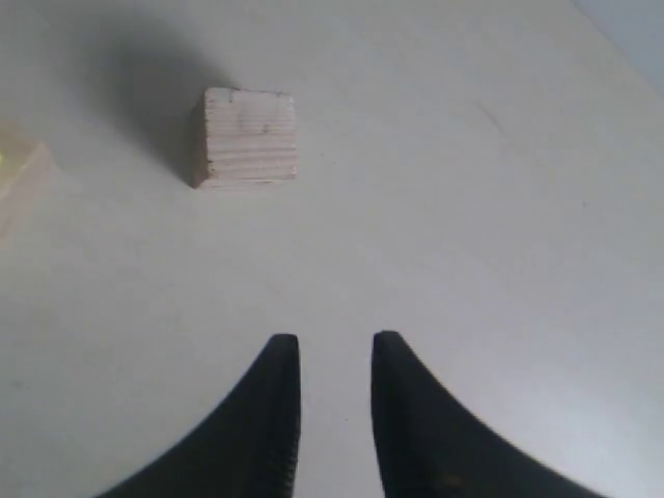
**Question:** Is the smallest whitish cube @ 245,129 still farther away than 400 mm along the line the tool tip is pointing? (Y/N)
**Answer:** N

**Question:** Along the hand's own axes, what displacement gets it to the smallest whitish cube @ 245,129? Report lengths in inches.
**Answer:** 1.8 left, 1.0 up, 7.3 forward

